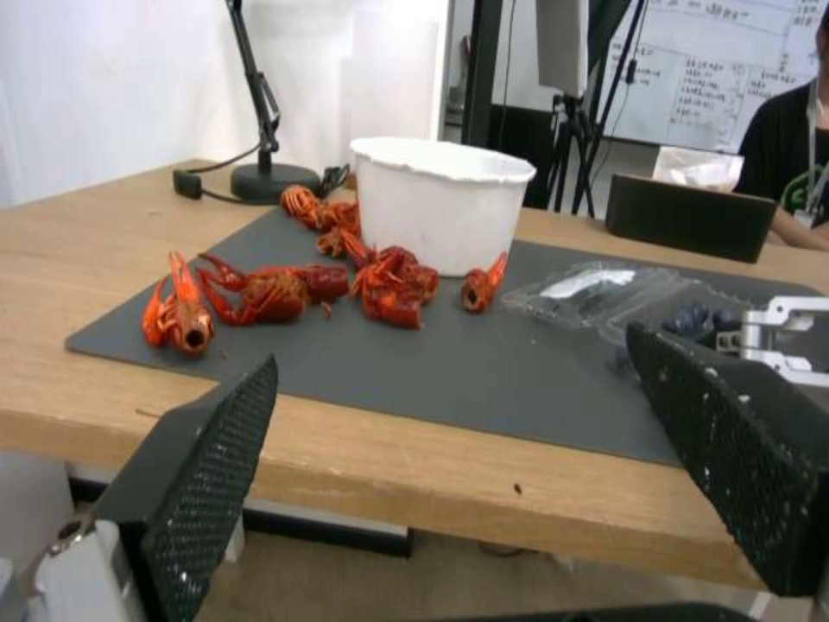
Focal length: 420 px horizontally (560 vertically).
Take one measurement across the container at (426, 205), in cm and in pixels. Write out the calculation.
True size ≈ 18.4 cm
Opposite edges: (357, 192), (516, 222)
Size in pixels = sqrt((516 - 357)^2 + (222 - 192)^2) = 162 px
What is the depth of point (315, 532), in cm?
117.4
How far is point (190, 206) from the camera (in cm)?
60.4
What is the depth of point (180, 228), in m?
0.531
